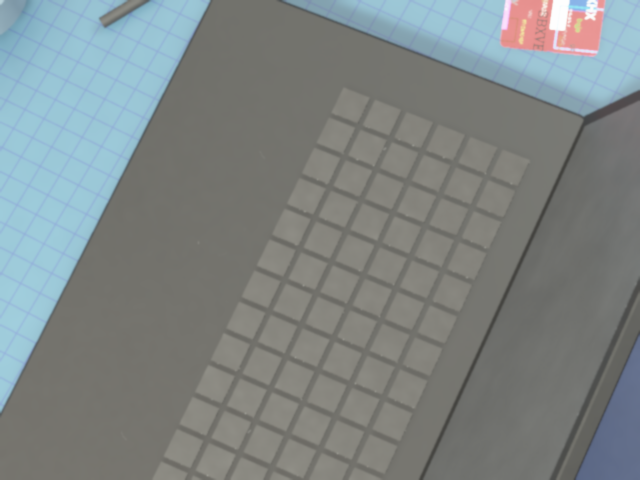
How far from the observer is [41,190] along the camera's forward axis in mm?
1290

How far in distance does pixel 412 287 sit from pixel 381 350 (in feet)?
0.12

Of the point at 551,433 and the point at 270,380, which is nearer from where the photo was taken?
the point at 551,433

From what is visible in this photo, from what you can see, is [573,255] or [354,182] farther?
[354,182]

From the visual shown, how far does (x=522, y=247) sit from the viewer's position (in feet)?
4.04

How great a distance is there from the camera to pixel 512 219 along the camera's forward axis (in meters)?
1.24

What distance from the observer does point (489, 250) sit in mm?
1232

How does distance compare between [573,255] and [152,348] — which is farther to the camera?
[152,348]

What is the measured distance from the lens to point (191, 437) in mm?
1220

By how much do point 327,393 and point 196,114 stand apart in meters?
0.18

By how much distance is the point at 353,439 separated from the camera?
1.21 metres

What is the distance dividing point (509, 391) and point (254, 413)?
0.518 feet

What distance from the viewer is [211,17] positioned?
129.6 cm

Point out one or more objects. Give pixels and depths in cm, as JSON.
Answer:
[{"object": "laptop", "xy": [340, 274], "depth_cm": 123.8}]

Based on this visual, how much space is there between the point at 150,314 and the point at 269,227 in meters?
0.08

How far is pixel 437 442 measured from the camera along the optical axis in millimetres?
1200

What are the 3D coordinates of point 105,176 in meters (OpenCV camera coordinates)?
(-0.119, -0.035, 1.288)

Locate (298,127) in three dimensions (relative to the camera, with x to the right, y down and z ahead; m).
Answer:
(-0.012, -0.061, 1.269)
